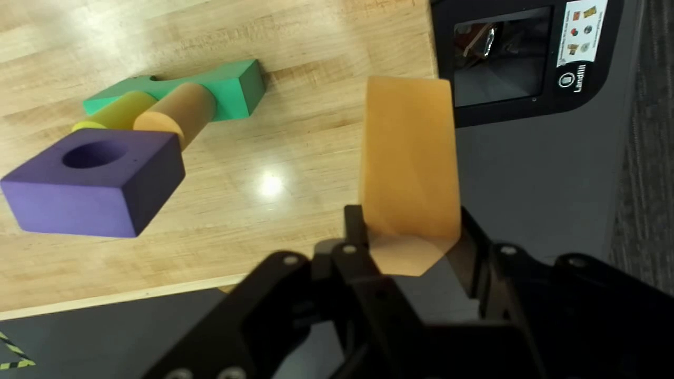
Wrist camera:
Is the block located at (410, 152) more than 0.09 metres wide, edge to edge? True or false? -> False.
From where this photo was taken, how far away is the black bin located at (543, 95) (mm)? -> The camera is separated from the black bin located at (543, 95) by 895 millimetres.
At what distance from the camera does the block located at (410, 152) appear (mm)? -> In camera coordinates, the block located at (410, 152) has a depth of 166 millimetres.
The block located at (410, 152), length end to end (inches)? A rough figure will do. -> The object referred to as the block located at (410, 152) is roughly 4 inches long.
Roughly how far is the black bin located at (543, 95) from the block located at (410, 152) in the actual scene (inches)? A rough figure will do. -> The Euclidean distance from the black bin located at (543, 95) to the block located at (410, 152) measures 35 inches.
